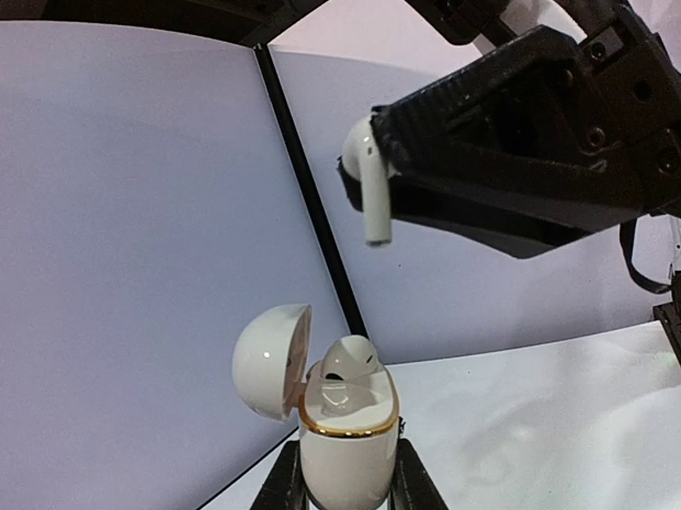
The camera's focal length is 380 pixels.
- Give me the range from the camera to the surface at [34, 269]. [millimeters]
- 426 millimeters
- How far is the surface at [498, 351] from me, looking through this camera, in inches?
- 29.2 inches
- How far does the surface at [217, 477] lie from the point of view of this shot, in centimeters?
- 58.6 centimeters
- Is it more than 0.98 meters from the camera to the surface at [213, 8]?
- yes
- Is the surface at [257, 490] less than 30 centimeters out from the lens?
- no
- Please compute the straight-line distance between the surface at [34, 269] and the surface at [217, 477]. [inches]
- 18.8 inches
